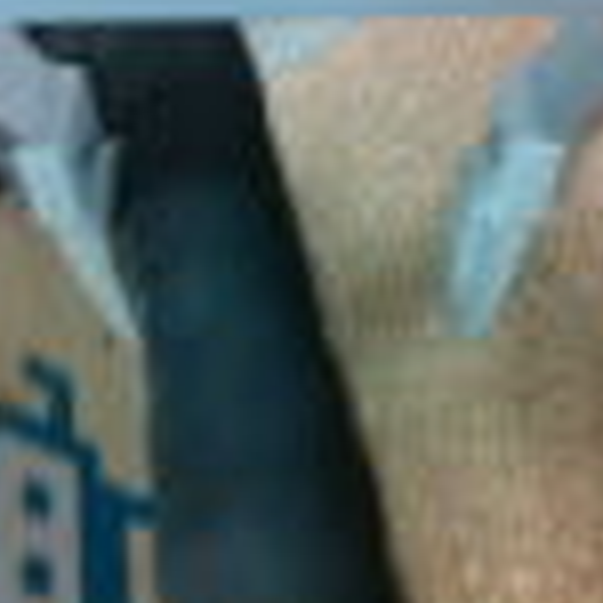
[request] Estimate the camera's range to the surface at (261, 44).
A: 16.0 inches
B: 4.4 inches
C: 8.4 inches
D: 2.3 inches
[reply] A
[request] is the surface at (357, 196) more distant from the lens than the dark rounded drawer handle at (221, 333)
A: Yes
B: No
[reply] A
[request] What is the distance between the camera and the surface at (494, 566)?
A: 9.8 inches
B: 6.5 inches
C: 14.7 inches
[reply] A
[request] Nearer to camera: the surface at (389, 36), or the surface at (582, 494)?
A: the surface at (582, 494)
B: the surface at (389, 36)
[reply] A
